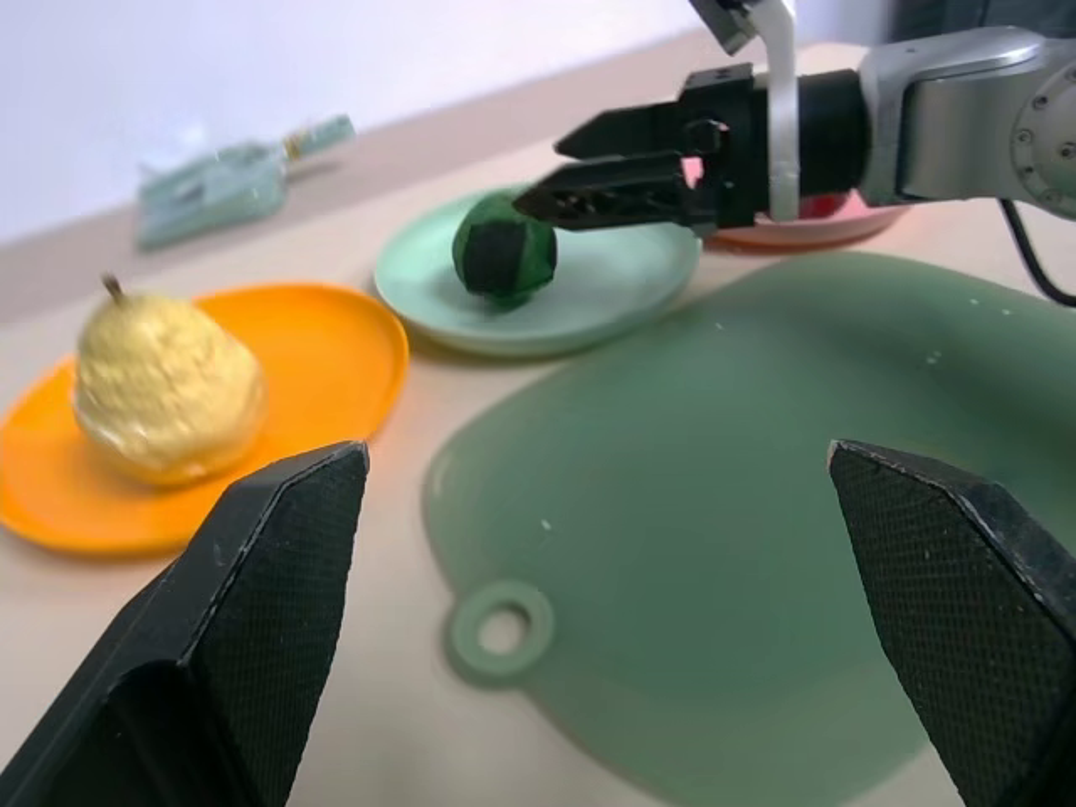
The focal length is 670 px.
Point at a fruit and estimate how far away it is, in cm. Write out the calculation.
Pixel: (170, 394)
Edges: (138, 480), (193, 305)
Size in the image = √((193 − 138)² + (480 − 305)²) = 183 px
Actual size ≈ 7.6 cm
Distance from the camera = focal length × actual size ÷ size in the image = 670 × 7.6 ÷ 183 = 27.8 cm
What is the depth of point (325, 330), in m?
0.373
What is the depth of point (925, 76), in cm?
23.1
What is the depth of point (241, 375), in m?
0.278
